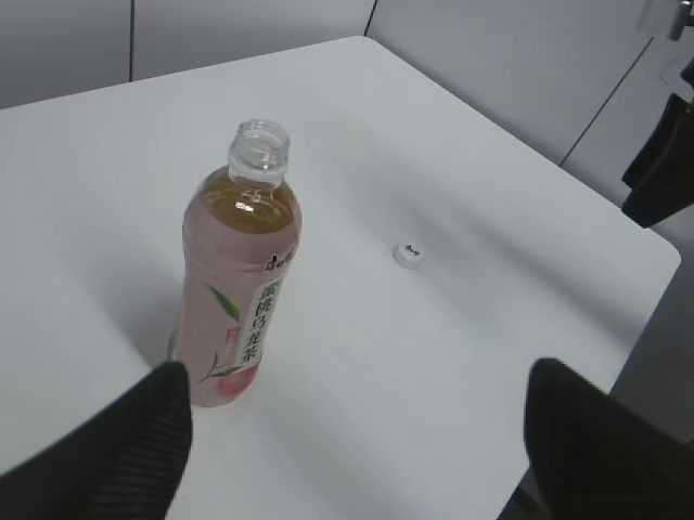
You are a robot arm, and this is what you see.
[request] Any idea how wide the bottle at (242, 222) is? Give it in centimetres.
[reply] 5.5
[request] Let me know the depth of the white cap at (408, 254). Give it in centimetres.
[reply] 54.4
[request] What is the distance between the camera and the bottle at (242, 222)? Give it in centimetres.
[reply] 26.7
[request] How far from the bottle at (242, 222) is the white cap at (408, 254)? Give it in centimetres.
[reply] 30.1
